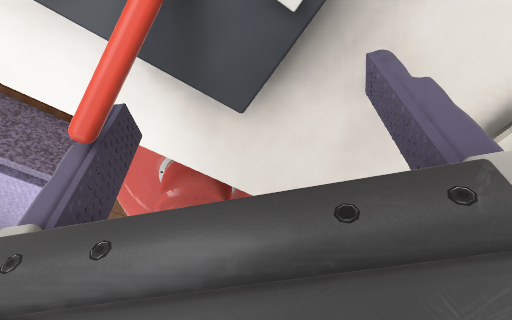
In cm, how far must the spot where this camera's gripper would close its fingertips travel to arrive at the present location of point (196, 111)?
5.3

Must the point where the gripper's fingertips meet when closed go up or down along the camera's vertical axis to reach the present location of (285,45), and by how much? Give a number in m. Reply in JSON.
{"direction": "up", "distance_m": 0.022}

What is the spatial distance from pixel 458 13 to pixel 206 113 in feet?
0.470

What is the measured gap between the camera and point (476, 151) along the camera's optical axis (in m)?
0.081

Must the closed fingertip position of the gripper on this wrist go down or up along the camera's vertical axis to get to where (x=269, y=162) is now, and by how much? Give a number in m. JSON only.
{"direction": "down", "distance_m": 0.031}

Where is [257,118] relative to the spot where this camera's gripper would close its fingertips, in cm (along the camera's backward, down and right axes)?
(-4.7, 0.4, 0.6)

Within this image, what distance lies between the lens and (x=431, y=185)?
61 mm

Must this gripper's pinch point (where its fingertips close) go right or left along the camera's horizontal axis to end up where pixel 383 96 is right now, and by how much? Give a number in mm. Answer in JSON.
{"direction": "right", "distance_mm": 54}

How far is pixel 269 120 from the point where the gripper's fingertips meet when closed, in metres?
0.050

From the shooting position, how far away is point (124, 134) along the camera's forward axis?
0.472 ft

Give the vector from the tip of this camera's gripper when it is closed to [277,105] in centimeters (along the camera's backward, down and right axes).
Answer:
(-4.1, -0.3, 1.8)

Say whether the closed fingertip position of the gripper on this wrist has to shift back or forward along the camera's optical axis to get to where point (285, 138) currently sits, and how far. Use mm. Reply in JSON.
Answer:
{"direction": "forward", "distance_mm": 57}

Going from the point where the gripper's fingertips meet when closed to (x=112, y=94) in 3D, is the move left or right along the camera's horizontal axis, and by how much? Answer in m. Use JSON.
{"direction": "left", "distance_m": 0.046}

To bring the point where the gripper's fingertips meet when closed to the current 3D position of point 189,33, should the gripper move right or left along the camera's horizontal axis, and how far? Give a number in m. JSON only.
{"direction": "left", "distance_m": 0.024}

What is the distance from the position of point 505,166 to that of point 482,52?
13.1 centimetres

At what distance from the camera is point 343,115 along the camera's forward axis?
196mm

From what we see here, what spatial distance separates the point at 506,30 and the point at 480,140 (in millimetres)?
124

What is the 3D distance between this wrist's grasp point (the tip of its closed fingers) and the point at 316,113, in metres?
0.062

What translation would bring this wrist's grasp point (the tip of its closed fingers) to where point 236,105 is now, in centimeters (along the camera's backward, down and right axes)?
(-1.2, 0.2, -0.5)

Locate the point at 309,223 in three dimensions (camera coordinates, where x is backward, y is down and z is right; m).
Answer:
(-0.060, 0.012, 0.010)
